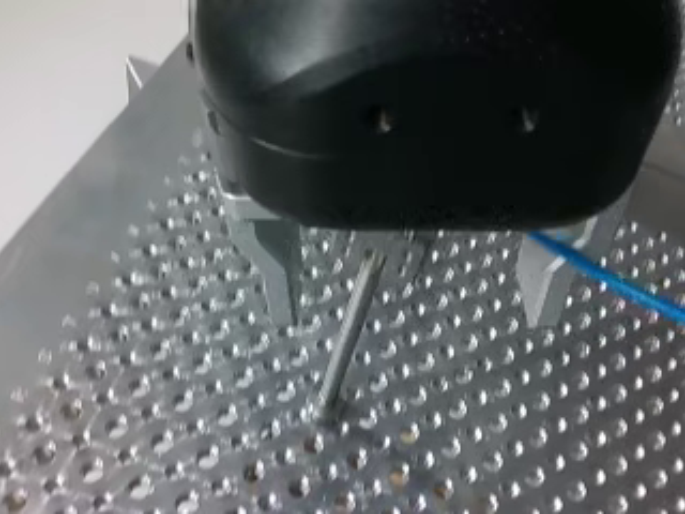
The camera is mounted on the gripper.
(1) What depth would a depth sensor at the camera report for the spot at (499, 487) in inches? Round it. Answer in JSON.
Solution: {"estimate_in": 11}
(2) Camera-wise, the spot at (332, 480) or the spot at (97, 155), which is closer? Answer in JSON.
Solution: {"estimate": "spot at (332, 480)"}
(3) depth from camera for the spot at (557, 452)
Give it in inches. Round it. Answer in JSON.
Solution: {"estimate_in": 12}
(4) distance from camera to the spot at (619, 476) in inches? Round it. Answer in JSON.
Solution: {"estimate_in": 12}
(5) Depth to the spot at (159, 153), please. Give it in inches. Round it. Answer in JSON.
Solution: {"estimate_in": 15}
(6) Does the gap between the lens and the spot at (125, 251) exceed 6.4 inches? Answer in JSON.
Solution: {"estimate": true}
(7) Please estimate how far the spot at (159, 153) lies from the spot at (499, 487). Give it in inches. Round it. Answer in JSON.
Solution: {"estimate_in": 10}
